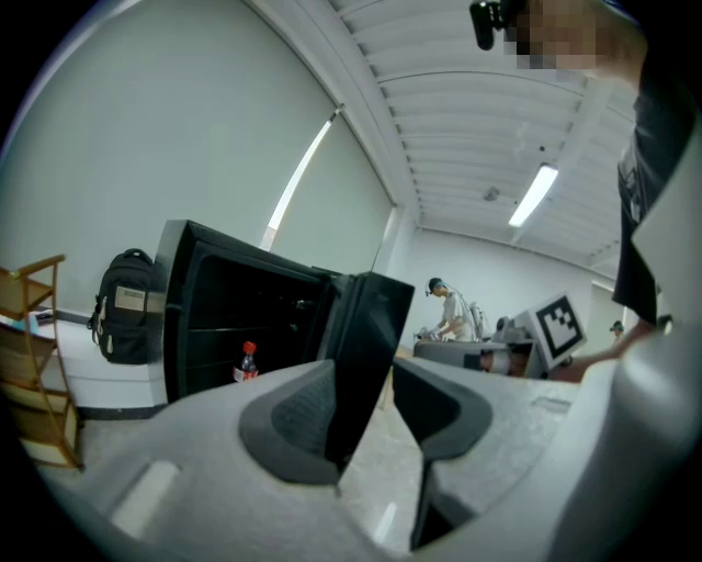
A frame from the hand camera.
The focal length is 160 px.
| farther from lens, the fridge door @ 369,330 or the point at 454,157 | point at 454,157 |
| spatial distance the fridge door @ 369,330 to the point at 399,257 (m) | 3.15 |
| the point at 399,257 z-depth (m) | 3.09 |
| the point at 431,385 depth from viewpoint (m) | 0.06 |
